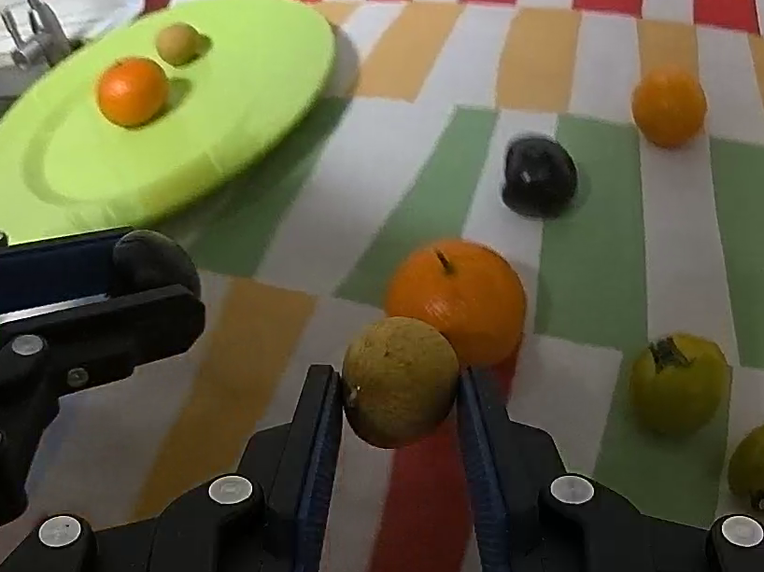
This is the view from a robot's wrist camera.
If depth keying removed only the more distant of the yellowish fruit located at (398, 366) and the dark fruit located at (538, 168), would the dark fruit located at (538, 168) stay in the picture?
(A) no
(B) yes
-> A
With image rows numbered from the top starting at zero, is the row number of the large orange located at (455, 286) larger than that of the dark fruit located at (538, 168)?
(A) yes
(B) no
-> A
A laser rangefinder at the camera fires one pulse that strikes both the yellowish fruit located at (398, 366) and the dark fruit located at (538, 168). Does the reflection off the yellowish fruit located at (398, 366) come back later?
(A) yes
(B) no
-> B
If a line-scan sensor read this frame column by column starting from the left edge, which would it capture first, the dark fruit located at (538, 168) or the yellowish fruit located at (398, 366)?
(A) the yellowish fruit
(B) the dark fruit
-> A
